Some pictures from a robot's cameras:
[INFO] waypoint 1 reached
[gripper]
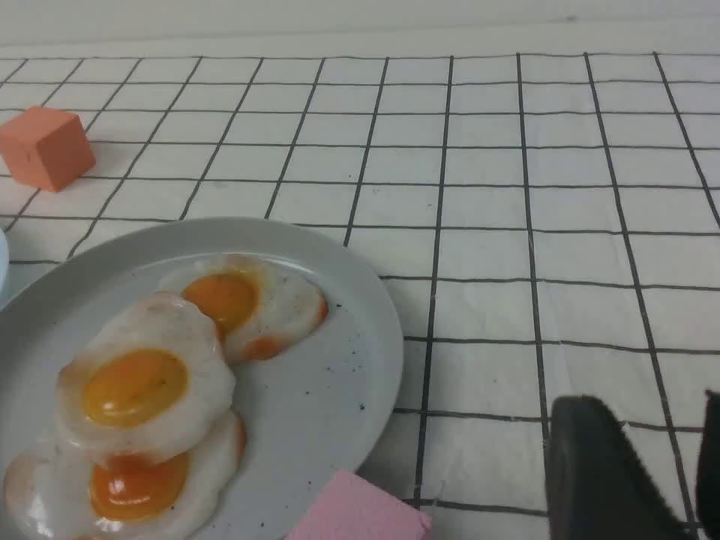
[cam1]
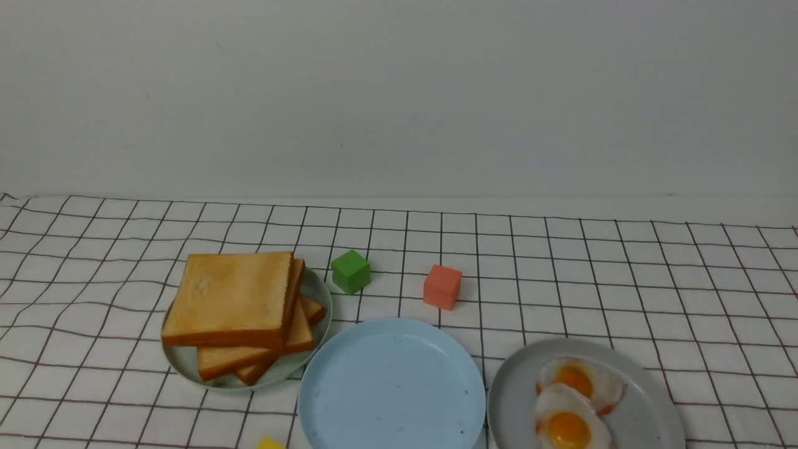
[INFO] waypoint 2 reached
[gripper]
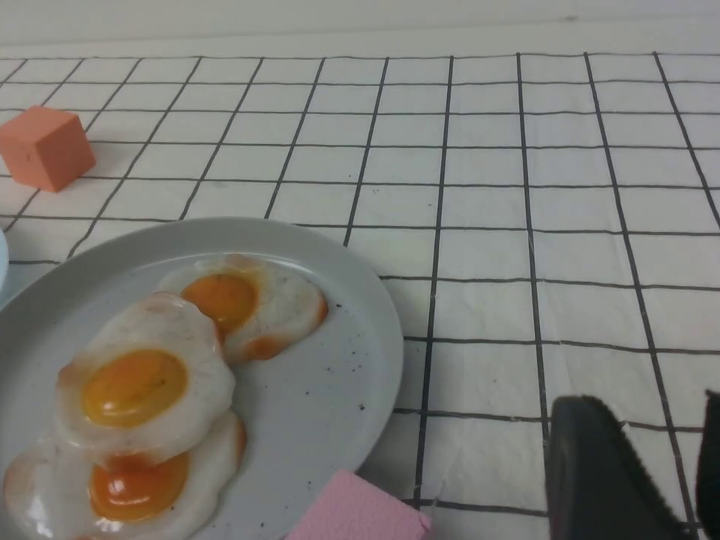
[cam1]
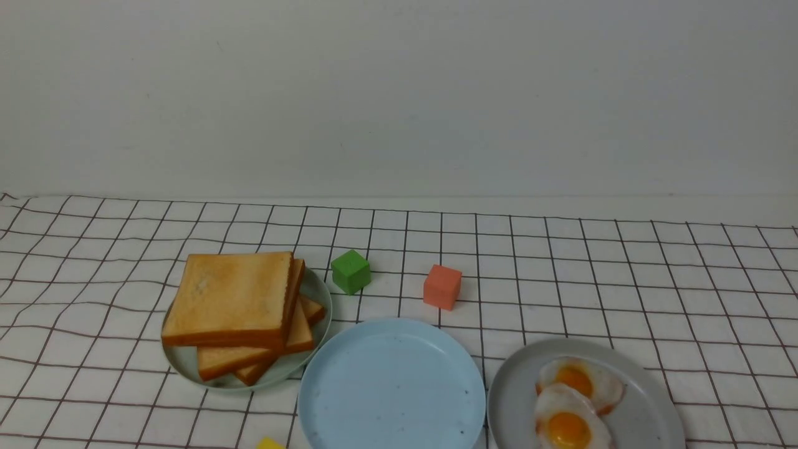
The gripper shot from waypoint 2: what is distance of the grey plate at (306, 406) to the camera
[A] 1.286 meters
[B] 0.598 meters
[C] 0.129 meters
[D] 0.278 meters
[D]

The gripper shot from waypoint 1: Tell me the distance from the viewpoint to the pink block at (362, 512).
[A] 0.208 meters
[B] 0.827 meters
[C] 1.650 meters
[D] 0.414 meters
[A]

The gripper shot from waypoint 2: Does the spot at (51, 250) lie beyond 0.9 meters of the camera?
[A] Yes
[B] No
[B]

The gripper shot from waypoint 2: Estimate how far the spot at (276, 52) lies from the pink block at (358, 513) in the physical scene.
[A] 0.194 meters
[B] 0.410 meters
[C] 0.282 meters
[B]

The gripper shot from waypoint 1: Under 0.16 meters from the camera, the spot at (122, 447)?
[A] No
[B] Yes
[A]

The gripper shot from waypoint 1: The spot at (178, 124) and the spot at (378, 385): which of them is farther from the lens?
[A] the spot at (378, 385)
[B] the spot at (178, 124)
[B]

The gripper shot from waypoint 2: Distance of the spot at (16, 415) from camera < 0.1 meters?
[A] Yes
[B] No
[B]

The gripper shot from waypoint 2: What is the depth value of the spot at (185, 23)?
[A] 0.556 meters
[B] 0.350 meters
[A]

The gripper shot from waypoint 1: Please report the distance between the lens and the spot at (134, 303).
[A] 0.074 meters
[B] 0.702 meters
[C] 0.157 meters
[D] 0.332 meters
[D]

